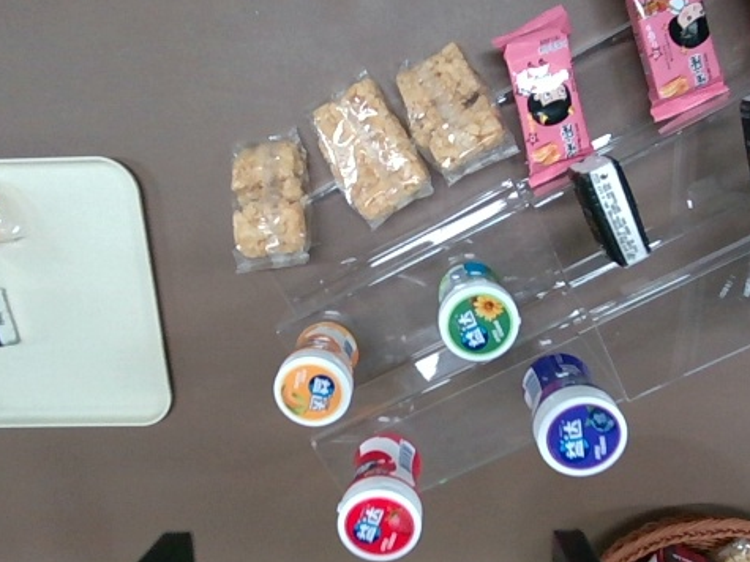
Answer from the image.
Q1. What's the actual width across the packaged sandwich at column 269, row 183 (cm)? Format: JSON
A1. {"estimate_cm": 6.0}

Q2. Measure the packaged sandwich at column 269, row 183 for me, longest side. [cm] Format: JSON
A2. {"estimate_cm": 11.4}

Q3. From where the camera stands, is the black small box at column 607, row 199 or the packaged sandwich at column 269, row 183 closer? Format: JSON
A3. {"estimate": "black small box"}

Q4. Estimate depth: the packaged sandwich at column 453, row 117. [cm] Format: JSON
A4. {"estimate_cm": 49.2}

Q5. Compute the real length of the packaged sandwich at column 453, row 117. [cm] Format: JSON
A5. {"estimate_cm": 10.0}

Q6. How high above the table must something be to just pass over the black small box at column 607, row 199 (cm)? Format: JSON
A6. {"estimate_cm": 13.8}

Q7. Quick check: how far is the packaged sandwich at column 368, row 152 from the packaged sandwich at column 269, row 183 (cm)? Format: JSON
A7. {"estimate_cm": 8.9}

